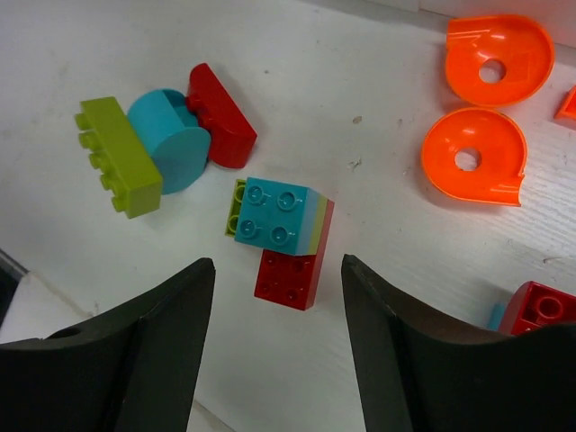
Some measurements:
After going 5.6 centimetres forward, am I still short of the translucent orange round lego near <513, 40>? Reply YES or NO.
YES.

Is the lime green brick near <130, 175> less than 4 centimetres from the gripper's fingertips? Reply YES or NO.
NO.

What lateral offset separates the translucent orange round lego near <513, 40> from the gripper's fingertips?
Right 11.7 centimetres.

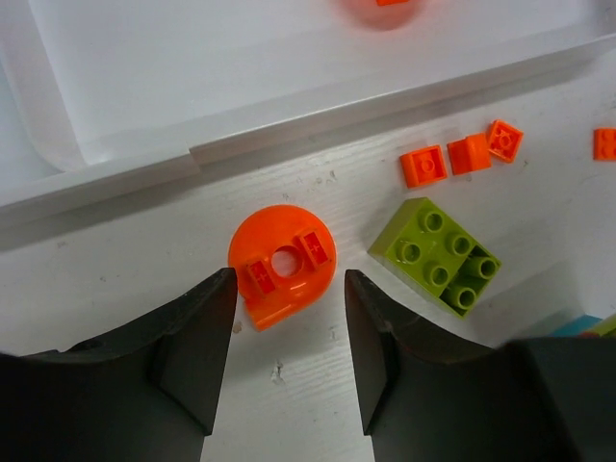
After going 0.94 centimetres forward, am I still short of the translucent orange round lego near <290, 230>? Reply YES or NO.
YES.

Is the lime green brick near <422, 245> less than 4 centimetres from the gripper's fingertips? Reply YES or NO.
NO.

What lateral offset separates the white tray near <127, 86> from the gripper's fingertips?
Left 6.7 centimetres.

